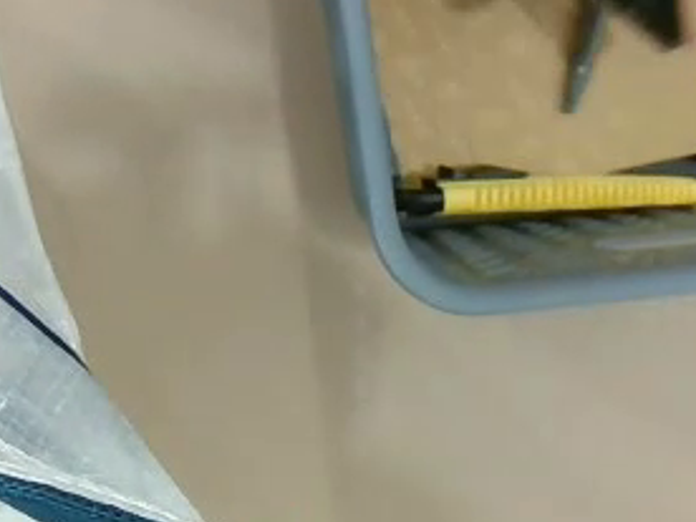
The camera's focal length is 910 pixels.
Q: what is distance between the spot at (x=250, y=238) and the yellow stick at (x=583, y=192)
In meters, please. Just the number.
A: 0.121
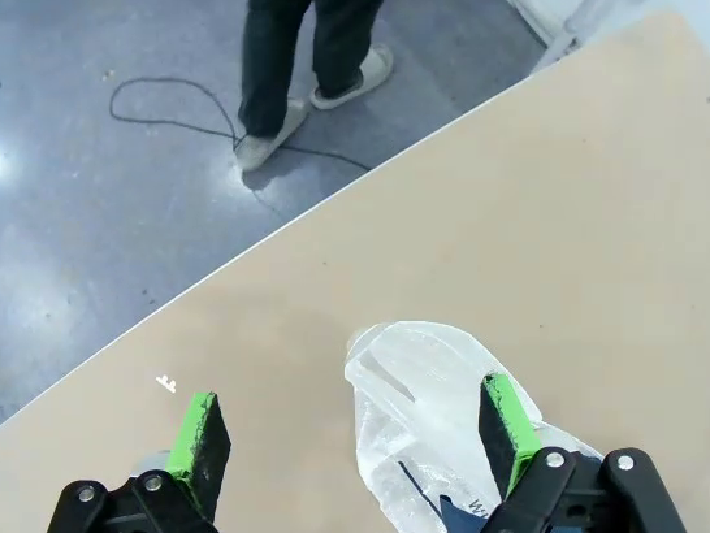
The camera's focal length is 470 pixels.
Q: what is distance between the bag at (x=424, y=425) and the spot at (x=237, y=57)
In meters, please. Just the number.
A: 1.346
